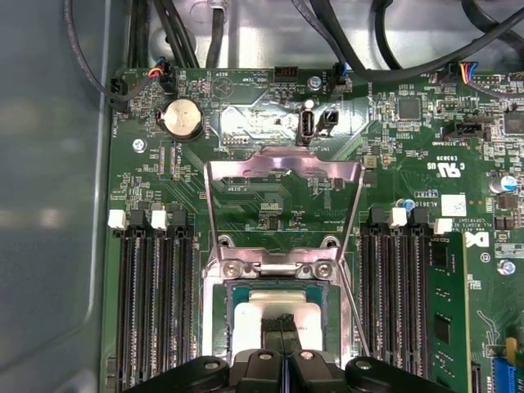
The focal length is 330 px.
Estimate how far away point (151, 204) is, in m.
0.172
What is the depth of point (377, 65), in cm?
19.2
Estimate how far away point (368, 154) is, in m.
0.175
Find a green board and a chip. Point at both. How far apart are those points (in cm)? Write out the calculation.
Green board: at (391, 123), depth: about 17.6 cm
Chip: at (408, 106), depth: about 17.7 cm
Gap across the image: about 1.3 cm
Depth gap = 17.7 - 17.6 = 0.1 cm
Straight-line distance = sqrt(gap across the image^2 + depth gap^2) = sqrt(1.3^2 + 0.1^2) = 1.3 cm
